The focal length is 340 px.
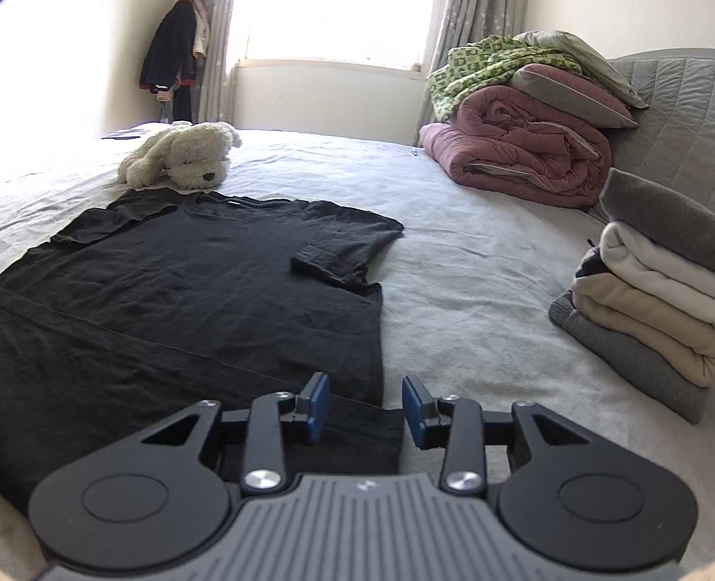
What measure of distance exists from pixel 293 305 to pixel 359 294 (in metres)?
0.060

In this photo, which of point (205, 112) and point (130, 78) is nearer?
point (130, 78)

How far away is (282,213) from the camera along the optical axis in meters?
0.437

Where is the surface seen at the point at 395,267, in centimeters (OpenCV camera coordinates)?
(4.0, -2.3, 35.1)

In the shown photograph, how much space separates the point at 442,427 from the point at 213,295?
0.731ft

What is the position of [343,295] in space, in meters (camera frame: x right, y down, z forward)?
(-0.012, 0.004, 0.283)

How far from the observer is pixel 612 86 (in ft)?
2.121

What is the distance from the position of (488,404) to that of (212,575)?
19.8cm

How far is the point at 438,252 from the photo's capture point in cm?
39.5

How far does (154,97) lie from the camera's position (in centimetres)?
196.5

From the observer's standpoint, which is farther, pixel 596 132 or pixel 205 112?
pixel 205 112

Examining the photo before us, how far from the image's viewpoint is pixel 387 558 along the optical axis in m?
0.038

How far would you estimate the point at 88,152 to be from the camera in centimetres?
89.2

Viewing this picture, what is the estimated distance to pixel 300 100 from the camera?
2.195m

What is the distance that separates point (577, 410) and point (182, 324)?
0.286 metres

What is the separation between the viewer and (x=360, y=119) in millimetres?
2223

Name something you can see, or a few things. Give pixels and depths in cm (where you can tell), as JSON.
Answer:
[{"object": "white plush dog", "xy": [186, 153], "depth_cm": 49.3}, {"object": "black T-shirt", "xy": [200, 278], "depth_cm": 28.1}, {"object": "grey headboard", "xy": [675, 121]}, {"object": "rolled pink quilt", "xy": [523, 144], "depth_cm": 77.2}]

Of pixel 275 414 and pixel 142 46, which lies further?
pixel 142 46
